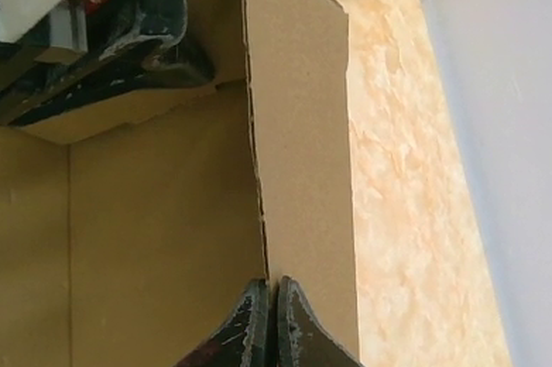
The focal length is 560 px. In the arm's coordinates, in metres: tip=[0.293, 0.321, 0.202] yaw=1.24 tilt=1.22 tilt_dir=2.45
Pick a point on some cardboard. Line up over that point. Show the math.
Cardboard: pixel (61, 260)
Going straight down, the gripper lands at: (26, 310)
Error right in the picture: about 0.015 m
Error up in the picture: about 0.026 m
Picture right, in the arm's axes = (cos(yaw), sin(yaw)) = (cos(1.24), sin(1.24)) = (0.325, 0.946)
Picture up, in the arm's axes = (-sin(yaw), cos(yaw)) = (-0.946, 0.325)
Move = error right * picture right + error up * picture up = 0.015 * (0.325, 0.946) + 0.026 * (-0.946, 0.325) = (-0.020, 0.023) m
New position = tip + move = (0.293, 0.321) + (-0.020, 0.023) = (0.273, 0.344) m
Length of the move = sqrt((-0.020)^2 + 0.023^2) = 0.030 m
Lined up before the move (within 0.02 m)? 0.030 >= 0.02, so no
